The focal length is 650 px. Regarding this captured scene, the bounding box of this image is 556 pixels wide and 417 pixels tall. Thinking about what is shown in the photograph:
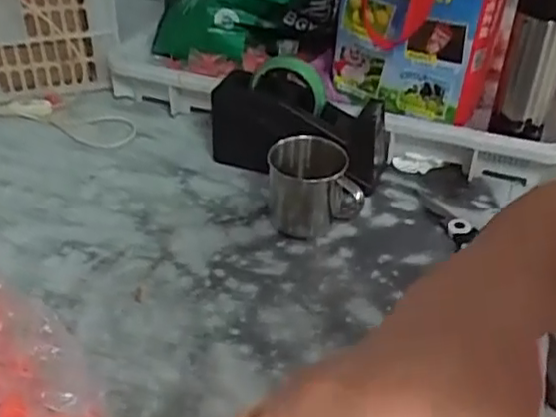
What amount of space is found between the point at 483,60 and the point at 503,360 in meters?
0.53

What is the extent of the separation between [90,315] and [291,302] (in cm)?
18.0

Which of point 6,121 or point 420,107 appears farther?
point 6,121

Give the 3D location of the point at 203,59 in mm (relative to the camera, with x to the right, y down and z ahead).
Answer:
(-100, -199, 880)

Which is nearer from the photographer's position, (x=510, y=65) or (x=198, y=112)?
(x=510, y=65)

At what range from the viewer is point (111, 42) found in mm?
881

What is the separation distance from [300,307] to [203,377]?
0.381 ft

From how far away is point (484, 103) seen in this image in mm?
867

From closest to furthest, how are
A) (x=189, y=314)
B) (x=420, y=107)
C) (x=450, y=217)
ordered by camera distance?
(x=189, y=314) < (x=450, y=217) < (x=420, y=107)

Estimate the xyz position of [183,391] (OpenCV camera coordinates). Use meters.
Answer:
(-0.075, 0.146, 0.526)

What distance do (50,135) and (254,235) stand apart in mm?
328

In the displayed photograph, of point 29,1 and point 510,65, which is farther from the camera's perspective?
point 29,1

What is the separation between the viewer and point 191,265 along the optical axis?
64.9 cm

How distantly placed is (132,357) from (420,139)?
1.375 ft

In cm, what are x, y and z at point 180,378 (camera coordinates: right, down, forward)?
(-7.9, 13.9, 53.7)

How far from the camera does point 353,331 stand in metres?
0.58

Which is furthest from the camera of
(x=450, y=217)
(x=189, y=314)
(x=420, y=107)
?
(x=420, y=107)

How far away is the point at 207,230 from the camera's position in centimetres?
69.2

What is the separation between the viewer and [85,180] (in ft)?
2.50

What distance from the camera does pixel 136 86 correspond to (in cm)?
89.0

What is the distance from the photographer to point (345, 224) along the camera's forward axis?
0.69m

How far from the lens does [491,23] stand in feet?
2.33

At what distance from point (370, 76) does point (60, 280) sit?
0.44 metres
